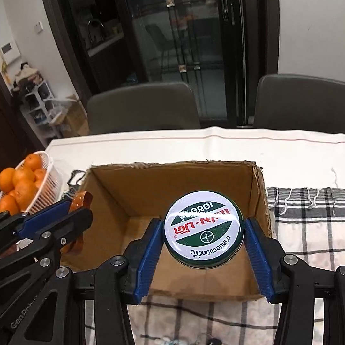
Input: Now determine: the tin at (204,235) or the desk at (312,141), which is farther from the camera?
Output: desk
Input: In three-dimensional space, how far apart are the tin at (204,235) and the empty box at (111,208)? (in cm) Number only.
Output: 24.8
Input: Is point (157,287) less than 20 centimeters from the camera?
Output: no
